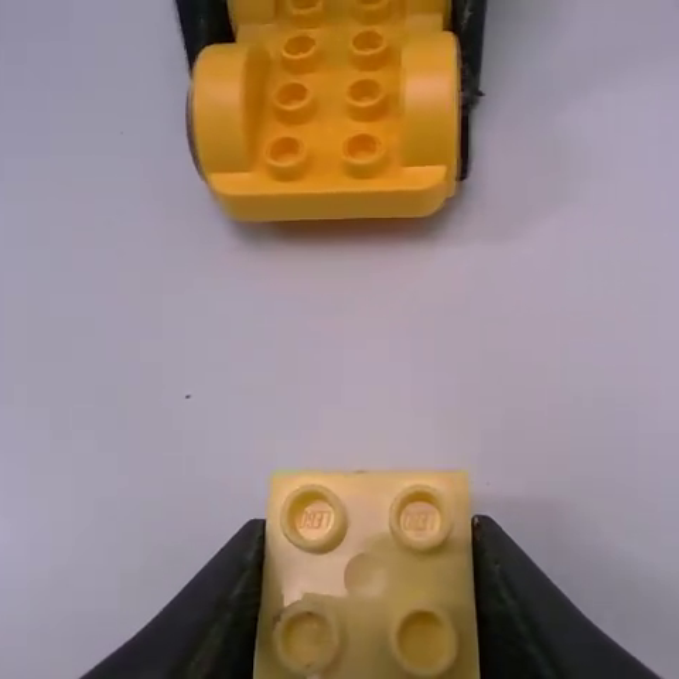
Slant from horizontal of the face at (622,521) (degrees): 0 deg
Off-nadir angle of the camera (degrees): 27 deg
